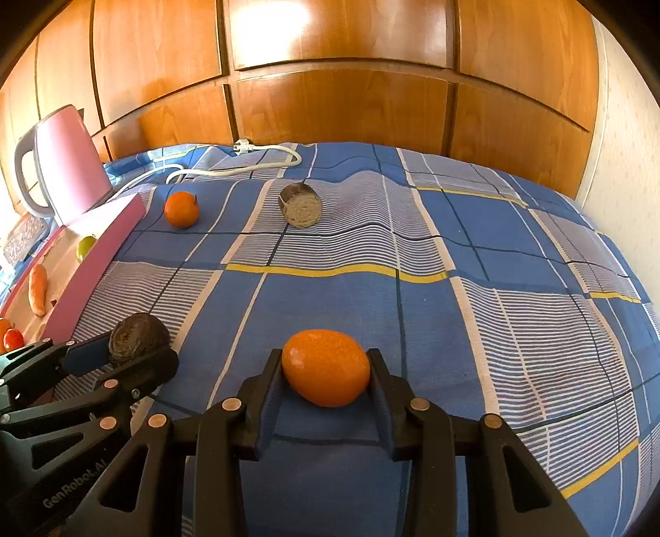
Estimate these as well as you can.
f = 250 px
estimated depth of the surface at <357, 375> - 10 centimeters
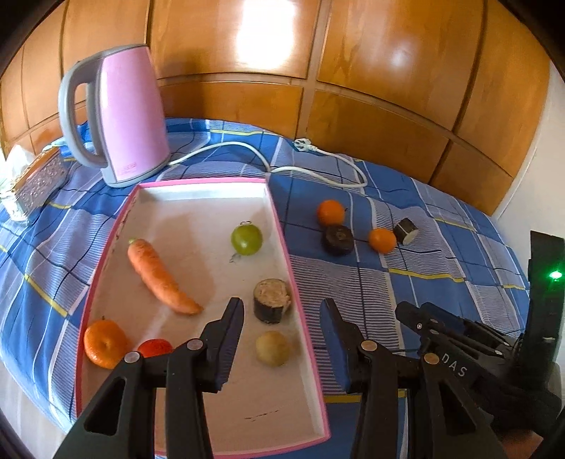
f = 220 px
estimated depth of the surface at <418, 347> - 18 centimeters
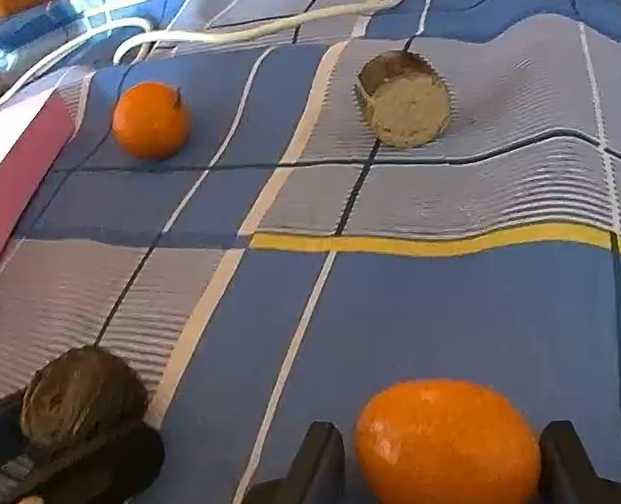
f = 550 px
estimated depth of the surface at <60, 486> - 11 centimeters
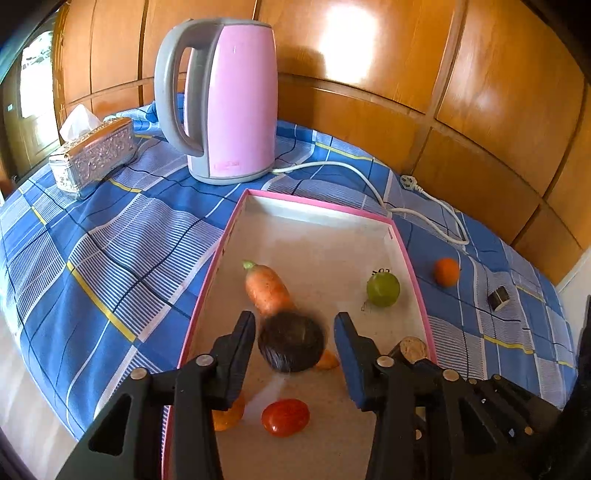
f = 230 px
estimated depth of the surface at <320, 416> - 13 centimeters
